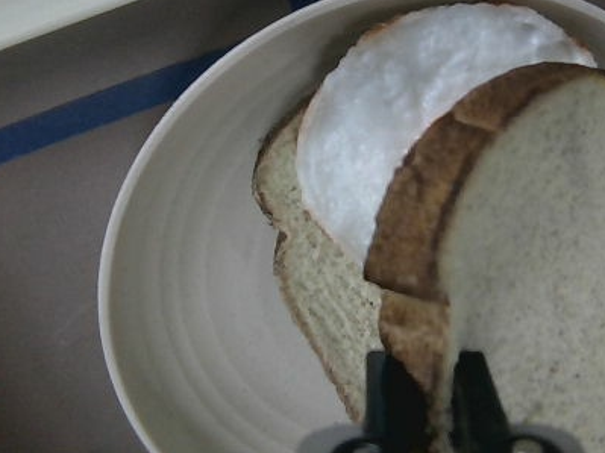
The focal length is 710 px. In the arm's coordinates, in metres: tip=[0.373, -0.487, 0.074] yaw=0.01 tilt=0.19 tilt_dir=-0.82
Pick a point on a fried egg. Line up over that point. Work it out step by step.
Fried egg: at (416, 96)
Where the gripper would land: (424, 394)
Gap right in the picture ≈ 0.009 m
Gap up in the picture ≈ 0.059 m
Picture right, in the arm's axes = (cos(yaw), sin(yaw)) = (cos(0.01), sin(0.01)) = (1.000, 0.010)
Picture up, in the arm's axes = (-sin(yaw), cos(yaw)) = (-0.010, 1.000)
Move = gap right · picture right + gap up · picture up = 0.009 · (1.000, 0.010) + 0.059 · (-0.010, 1.000) = (0.008, 0.059) m
Goal = tip + move = (0.373, -0.487) + (0.008, 0.059) = (0.381, -0.428) m
Distance to move = √(0.008² + 0.059²) = 0.060 m
Lined up to begin with (within 0.02 m)? 0.060 ≥ 0.02, so no
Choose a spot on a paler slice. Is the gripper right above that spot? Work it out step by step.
Paler slice: at (317, 293)
Where the gripper would land: (424, 394)
Gap right in the picture ≈ -0.021 m
Gap up in the picture ≈ -0.002 m
Picture right, in the arm's axes = (cos(yaw), sin(yaw)) = (cos(0.01), sin(0.01)) = (1.000, 0.010)
Picture up, in the arm's axes = (-sin(yaw), cos(yaw)) = (-0.010, 1.000)
Move = gap right · picture right + gap up · picture up = -0.021 · (1.000, 0.010) + (-0.002) · (-0.010, 1.000) = (-0.021, -0.002) m
Goal = tip + move = (0.373, -0.487) + (-0.021, -0.002) = (0.352, -0.489) m
Distance to move = √((-0.021)² + (-0.002)²) = 0.021 m
Lined up (within 0.02 m)? 0.021 ≥ 0.02, so no
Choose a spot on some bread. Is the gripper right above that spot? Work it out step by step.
Bread: at (554, 234)
Where the gripper would land: (424, 394)
Gap right in the picture ≈ 0.034 m
Gap up in the picture ≈ 0.031 m
Picture right, in the arm's axes = (cos(yaw), sin(yaw)) = (cos(0.01), sin(0.01)) = (1.000, 0.010)
Picture up, in the arm's axes = (-sin(yaw), cos(yaw)) = (-0.010, 1.000)
Move = gap right · picture right + gap up · picture up = 0.034 · (1.000, 0.010) + 0.031 · (-0.010, 1.000) = (0.034, 0.031) m
Goal = tip + move = (0.373, -0.487) + (0.034, 0.031) = (0.407, -0.456) m
Distance to move = √(0.034² + 0.031²) = 0.046 m
Lined up (within 0.02 m)? 0.046 ≥ 0.02, so no
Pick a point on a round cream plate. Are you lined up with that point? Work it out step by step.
Round cream plate: at (143, 278)
Where the gripper would land: (424, 394)
Gap right in the picture ≈ -0.072 m
Gap up in the picture ≈ 0.007 m
Picture right, in the arm's axes = (cos(yaw), sin(yaw)) = (cos(0.01), sin(0.01)) = (1.000, 0.010)
Picture up, in the arm's axes = (-sin(yaw), cos(yaw)) = (-0.010, 1.000)
Move = gap right · picture right + gap up · picture up = -0.072 · (1.000, 0.010) + 0.007 · (-0.010, 1.000) = (-0.072, 0.006) m
Goal = tip + move = (0.373, -0.487) + (-0.072, 0.006) = (0.301, -0.481) m
Distance to move = √((-0.072)² + 0.006²) = 0.072 m
Lined up (within 0.02 m)? 0.072 ≥ 0.02, so no
